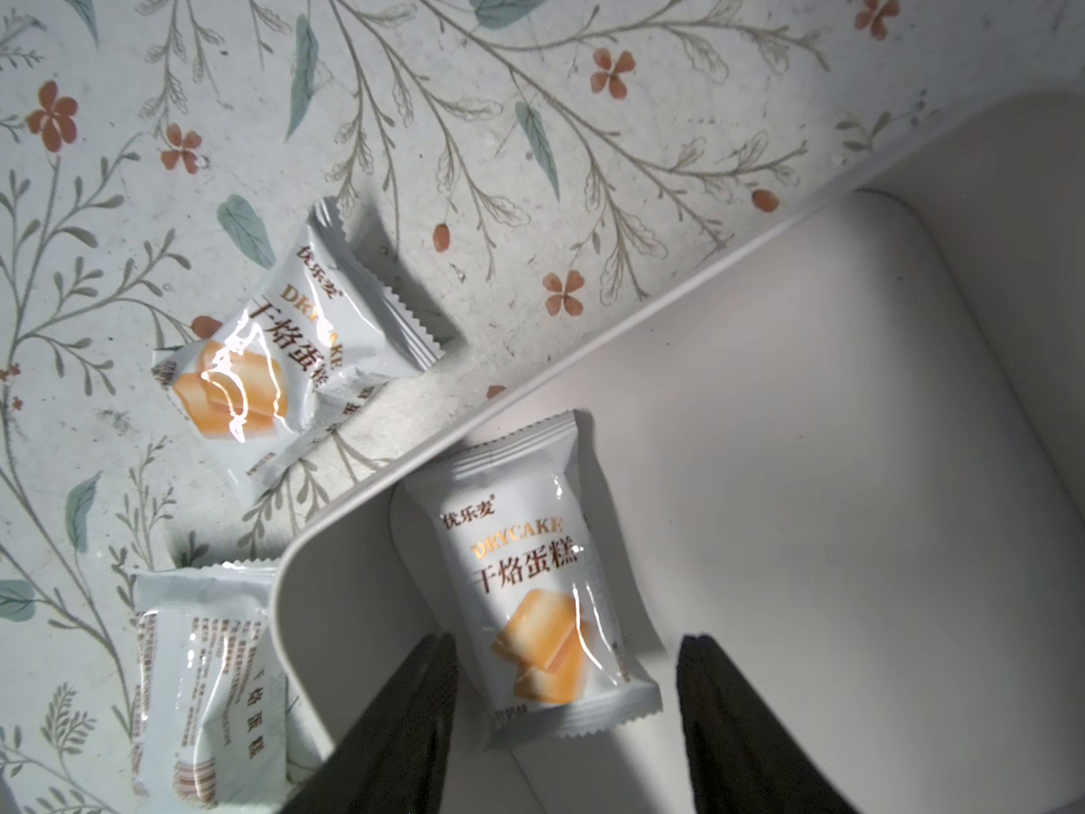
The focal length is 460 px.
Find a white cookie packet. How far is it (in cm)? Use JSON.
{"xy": [322, 337], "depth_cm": 13.5}
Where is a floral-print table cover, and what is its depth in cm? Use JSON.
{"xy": [548, 150], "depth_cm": 14.1}
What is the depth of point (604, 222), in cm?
14.1
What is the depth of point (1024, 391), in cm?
13.3
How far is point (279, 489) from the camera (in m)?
0.157
